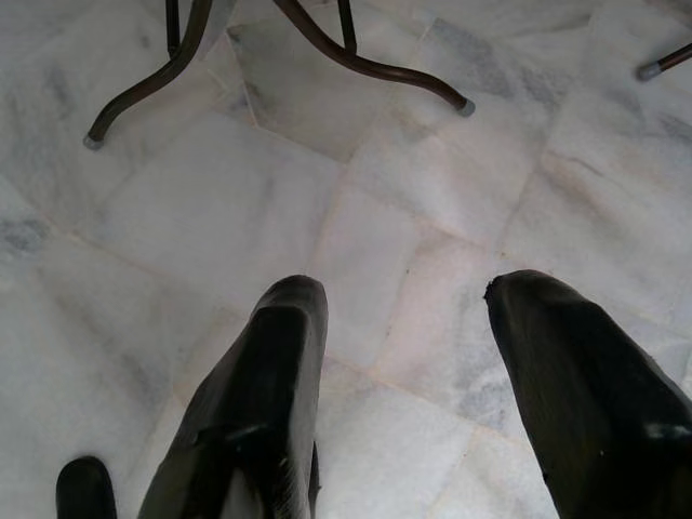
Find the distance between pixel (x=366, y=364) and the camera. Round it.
~0.62 m

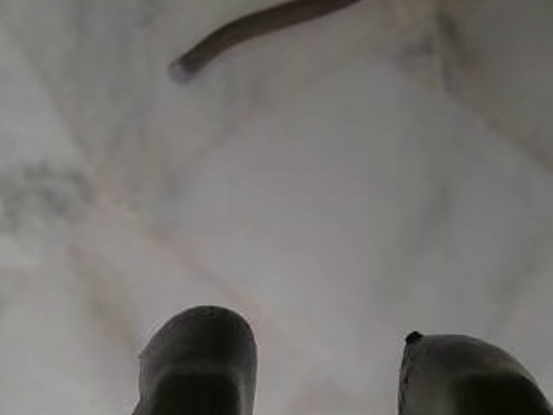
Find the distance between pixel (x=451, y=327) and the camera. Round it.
~0.63 m

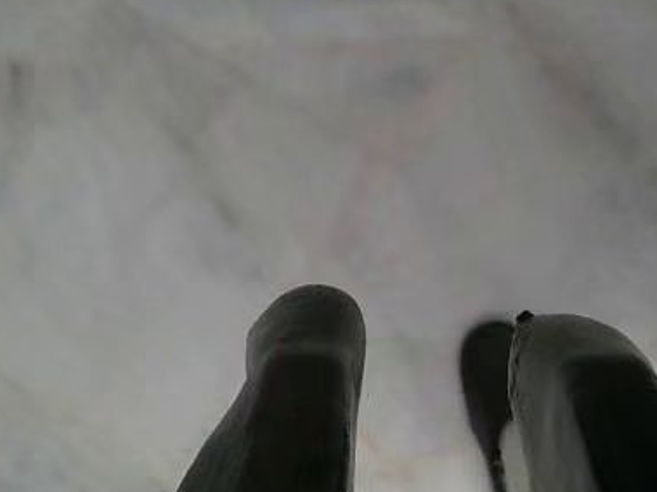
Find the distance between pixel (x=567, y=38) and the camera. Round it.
~0.61 m

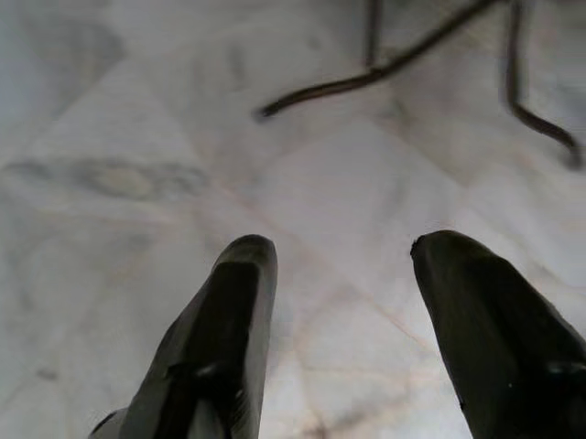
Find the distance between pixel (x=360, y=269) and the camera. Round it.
~0.63 m

